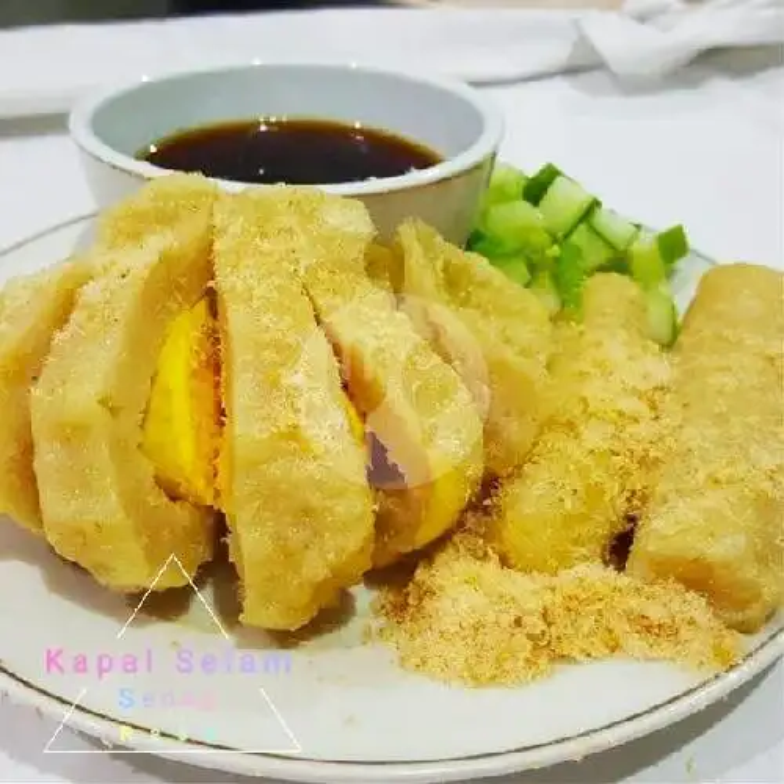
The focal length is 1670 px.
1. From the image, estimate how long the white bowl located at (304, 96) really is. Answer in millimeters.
101mm
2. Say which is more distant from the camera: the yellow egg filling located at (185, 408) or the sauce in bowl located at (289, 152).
the sauce in bowl
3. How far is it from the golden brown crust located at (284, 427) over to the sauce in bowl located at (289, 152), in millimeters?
125mm
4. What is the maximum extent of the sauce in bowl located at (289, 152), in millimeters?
70mm
